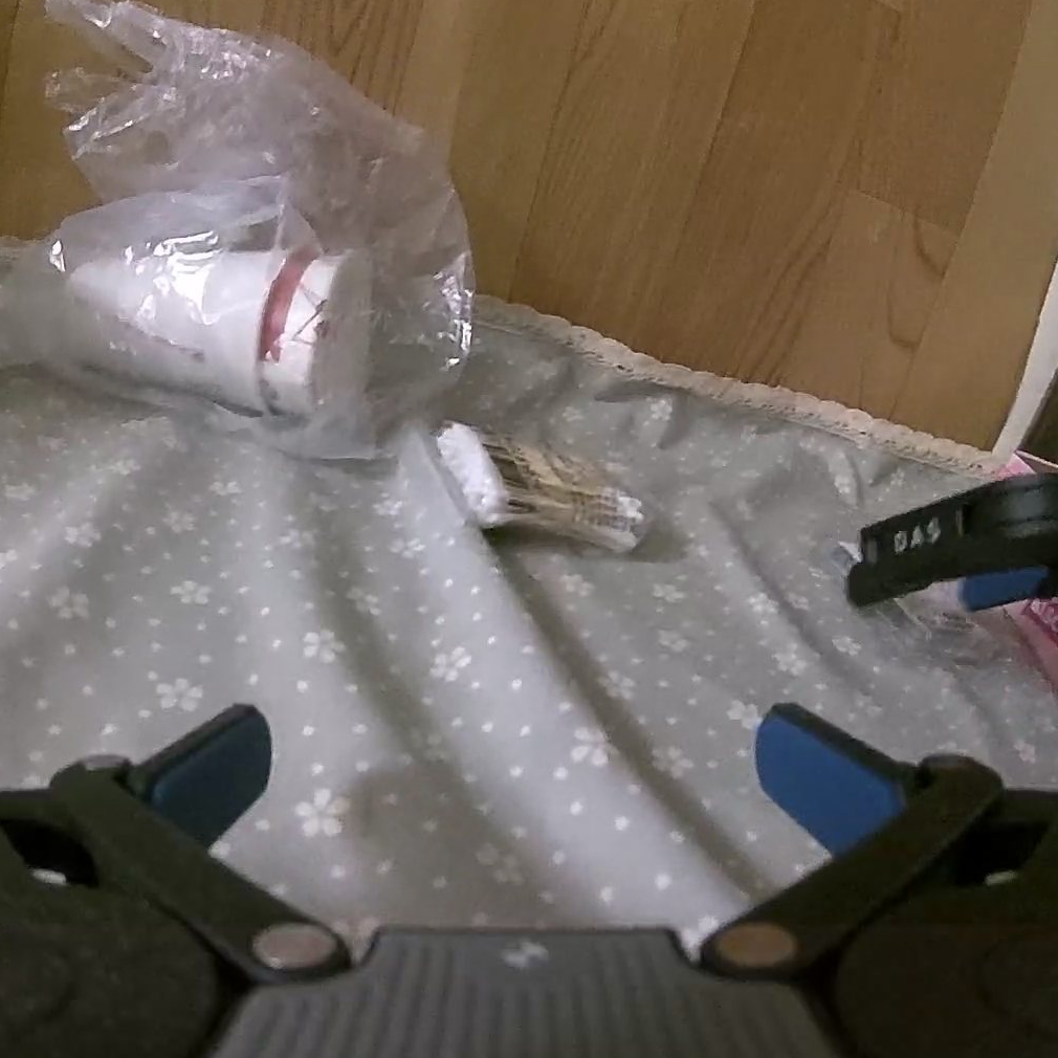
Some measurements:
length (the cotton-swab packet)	8.0 cm
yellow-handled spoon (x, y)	yellow-handled spoon not found
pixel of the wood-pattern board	(608, 73)
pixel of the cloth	(86, 567)
